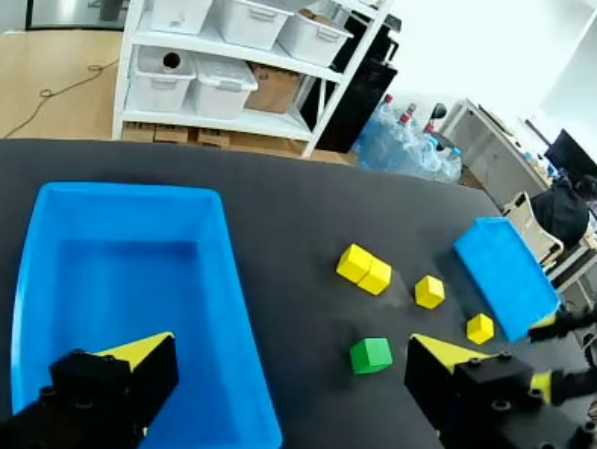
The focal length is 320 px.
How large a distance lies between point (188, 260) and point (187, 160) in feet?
0.533

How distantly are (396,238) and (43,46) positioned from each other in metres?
2.651

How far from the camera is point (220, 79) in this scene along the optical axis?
4.373 ft

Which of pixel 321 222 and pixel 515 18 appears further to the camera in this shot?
pixel 515 18

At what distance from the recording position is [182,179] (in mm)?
379

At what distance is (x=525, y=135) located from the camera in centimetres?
240.3

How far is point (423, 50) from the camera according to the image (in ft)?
6.457

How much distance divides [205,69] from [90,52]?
1.196m

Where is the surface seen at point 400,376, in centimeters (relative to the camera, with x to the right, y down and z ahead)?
(11.7, 17.3, 32.0)

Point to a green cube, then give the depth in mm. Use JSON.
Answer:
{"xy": [370, 357], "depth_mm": 289}

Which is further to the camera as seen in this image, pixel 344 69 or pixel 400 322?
pixel 344 69

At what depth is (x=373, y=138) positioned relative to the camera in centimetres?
203.3

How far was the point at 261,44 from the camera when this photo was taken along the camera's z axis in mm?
1288

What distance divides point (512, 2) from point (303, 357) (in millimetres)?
3000

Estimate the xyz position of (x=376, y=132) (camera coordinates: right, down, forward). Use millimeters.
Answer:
(515, -602, 1999)

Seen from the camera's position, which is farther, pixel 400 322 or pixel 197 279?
pixel 400 322

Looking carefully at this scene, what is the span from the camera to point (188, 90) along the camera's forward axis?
1.472 meters

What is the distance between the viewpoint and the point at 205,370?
0.244 metres
